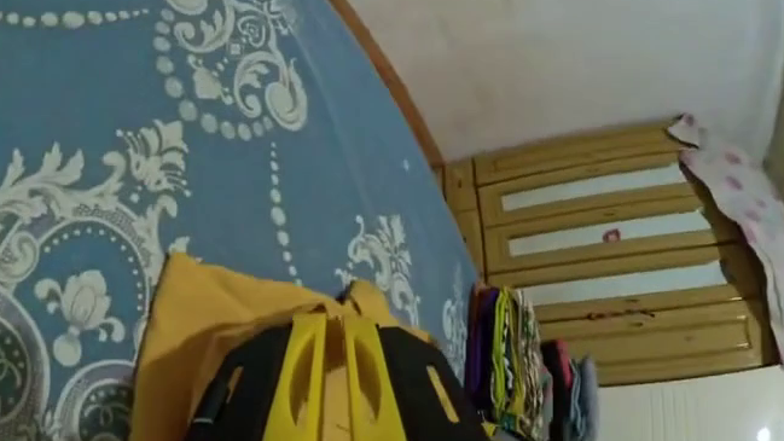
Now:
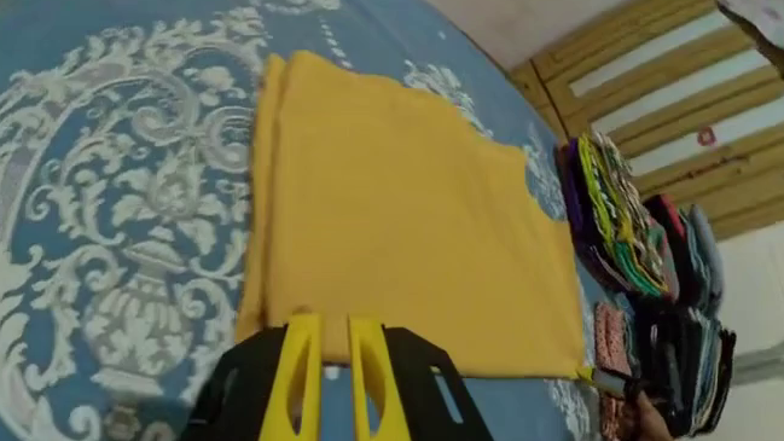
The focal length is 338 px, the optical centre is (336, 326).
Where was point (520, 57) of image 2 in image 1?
[463, 153]
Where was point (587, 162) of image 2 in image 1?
[500, 321]
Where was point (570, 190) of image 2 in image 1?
[475, 345]
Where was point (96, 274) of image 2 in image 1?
out of view
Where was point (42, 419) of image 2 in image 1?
out of view
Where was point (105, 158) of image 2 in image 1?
out of view
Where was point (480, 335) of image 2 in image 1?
out of view
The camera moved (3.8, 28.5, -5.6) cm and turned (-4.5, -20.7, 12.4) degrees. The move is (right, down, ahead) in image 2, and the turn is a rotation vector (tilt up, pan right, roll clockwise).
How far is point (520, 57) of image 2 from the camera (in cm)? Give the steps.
Same point in image 1: (463, 153)
Lens distortion: too large to triangulate
Depth by eye ≈ 220.2 cm
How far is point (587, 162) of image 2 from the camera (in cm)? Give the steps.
Same point in image 1: (500, 321)
Lens distortion: too large to triangulate
Depth by eye ≈ 83.5 cm
